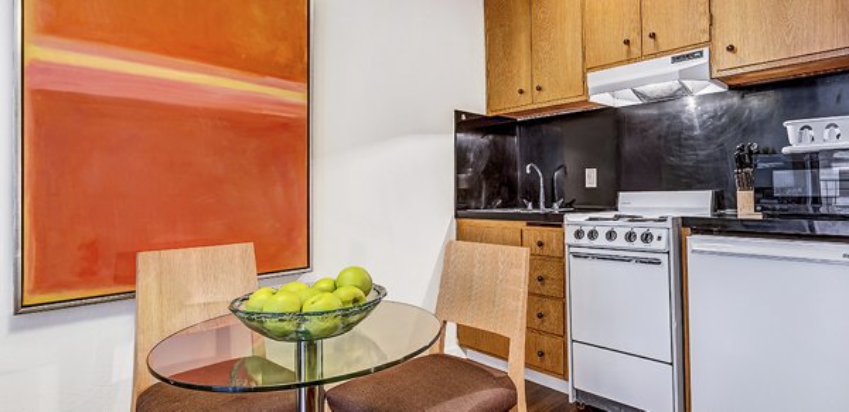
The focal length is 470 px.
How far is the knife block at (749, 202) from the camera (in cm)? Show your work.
Opposite edges: (749, 190), (749, 219)
Physical size ≈ 13.8 cm
Size in pixels = 219 − 190 = 29 px
Depth = focal length × physical size / size in pixels = 470 × 13.8 / 29 = 223.7 cm
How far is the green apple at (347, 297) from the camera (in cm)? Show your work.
Opposite edges: (332, 292), (366, 298)
Physical size ≈ 8.4 cm
Size in pixels = √((366 − 332)² + (298 − 292)²) = 35 px
Depth = focal length × physical size / size in pixels = 470 × 8.4 / 35 = 112.8 cm
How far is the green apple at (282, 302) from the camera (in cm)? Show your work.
Opposite edges: (263, 304), (302, 304)
Physical size ≈ 8.9 cm
Size in pixels = 302 − 263 = 39 px
Depth = focal length × physical size / size in pixels = 470 × 8.9 / 39 = 107.3 cm
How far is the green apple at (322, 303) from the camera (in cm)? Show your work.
Opposite edges: (301, 309), (343, 304)
Physical size ≈ 9.4 cm
Size in pixels = √((343 − 301)² + (309 − 304)²) = 42 px
Depth = focal length × physical size / size in pixels = 470 × 9.4 / 42 = 105.2 cm
